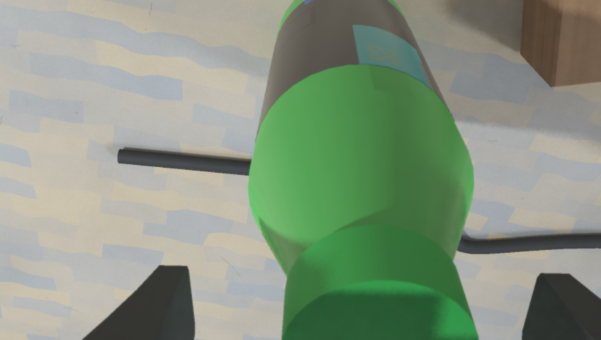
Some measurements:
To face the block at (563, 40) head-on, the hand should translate 0.067 m to the right and 0.024 m up.
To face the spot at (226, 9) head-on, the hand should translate 0.041 m to the left and 0.024 m up.
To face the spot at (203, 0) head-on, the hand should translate 0.049 m to the left and 0.027 m up.
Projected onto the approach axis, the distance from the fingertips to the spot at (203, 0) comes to 0.126 m.
